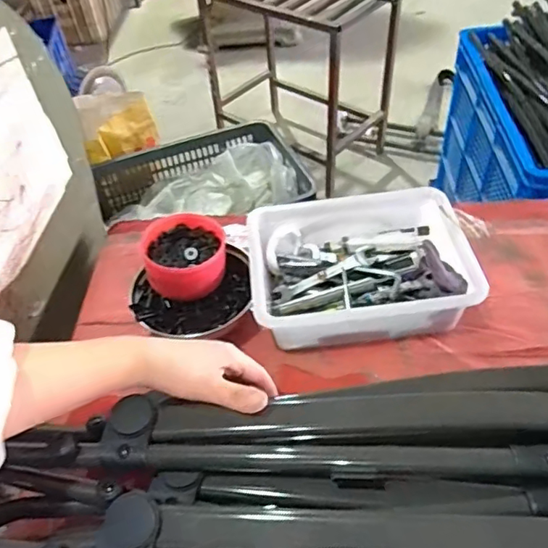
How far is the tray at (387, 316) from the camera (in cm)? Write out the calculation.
Endpoints: (251, 310), (487, 280)
Real size ≈ 27.8 cm
Size in the image = √((487 − 251)² + (310 − 280)²) = 238 px
Focal length ≈ 550 px
Distance from the camera = focal length × real size / size in the image = 550 × 27.8 / 238 = 64.2 cm
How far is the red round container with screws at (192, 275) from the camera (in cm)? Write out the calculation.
Endpoints: (182, 213), (182, 300)
Real size ≈ 10.0 cm
Size in the image = 300 − 213 = 87 px
Distance from the camera = focal length × real size / size in the image = 550 × 10.0 / 87 = 63.2 cm
